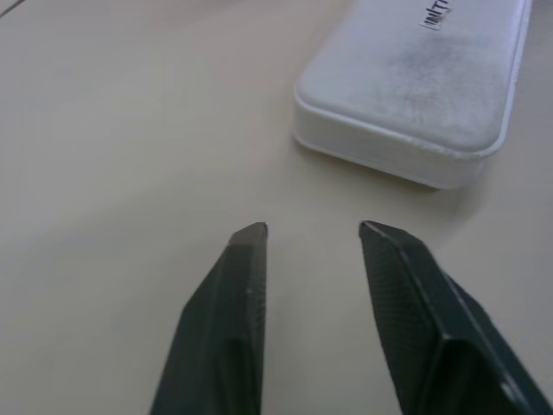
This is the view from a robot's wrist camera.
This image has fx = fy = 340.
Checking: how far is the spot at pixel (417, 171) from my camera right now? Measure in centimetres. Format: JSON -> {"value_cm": 13.1}
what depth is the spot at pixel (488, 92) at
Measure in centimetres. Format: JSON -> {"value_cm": 12.7}
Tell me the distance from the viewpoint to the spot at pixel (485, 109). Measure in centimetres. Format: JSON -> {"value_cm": 12.2}
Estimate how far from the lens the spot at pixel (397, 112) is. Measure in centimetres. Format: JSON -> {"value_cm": 12.3}
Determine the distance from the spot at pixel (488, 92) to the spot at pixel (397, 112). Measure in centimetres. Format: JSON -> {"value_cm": 3.8}
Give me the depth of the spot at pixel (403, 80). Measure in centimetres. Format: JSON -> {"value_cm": 13.1}
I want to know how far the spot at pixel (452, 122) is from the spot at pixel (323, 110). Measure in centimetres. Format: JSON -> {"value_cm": 4.6}
